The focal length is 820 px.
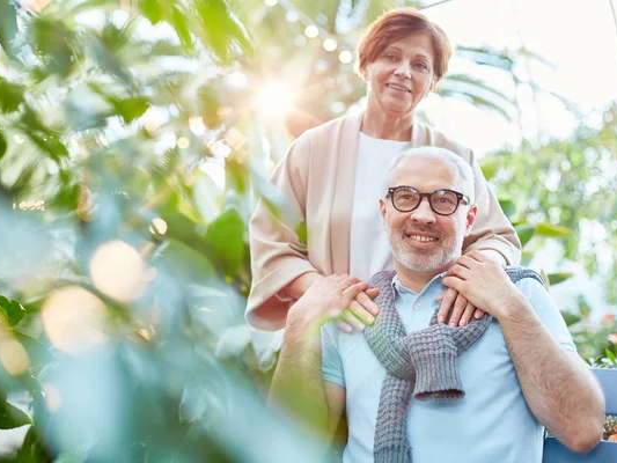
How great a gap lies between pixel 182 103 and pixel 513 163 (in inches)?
269

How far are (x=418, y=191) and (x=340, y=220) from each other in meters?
0.22

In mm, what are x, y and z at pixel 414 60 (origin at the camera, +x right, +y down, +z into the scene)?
(234, -375, 1792)

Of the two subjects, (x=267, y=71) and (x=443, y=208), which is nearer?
(x=267, y=71)

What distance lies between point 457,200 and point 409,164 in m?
0.12

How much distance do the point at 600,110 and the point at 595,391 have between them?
576 cm

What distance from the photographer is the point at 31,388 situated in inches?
26.8

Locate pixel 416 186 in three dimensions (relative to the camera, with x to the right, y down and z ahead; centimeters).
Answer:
(22, -9, 164)

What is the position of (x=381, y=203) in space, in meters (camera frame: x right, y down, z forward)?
(0.16, -0.06, 1.74)

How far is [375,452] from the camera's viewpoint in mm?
1502

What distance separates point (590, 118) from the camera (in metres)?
6.88

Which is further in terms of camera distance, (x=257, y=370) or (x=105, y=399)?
(x=257, y=370)

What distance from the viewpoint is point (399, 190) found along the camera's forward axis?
164cm

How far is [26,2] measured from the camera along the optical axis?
0.58 metres

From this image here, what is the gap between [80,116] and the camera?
537 mm

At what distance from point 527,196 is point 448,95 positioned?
1157 mm

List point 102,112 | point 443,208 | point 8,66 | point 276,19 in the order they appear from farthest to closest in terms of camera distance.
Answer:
1. point 276,19
2. point 443,208
3. point 8,66
4. point 102,112

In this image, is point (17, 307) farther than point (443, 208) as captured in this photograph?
No

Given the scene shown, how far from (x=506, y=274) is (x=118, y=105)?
118cm

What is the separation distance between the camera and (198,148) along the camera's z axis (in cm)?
58

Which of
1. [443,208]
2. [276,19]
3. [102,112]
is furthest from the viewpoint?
[276,19]

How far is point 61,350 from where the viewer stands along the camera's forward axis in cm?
71

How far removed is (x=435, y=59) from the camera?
6.02 feet
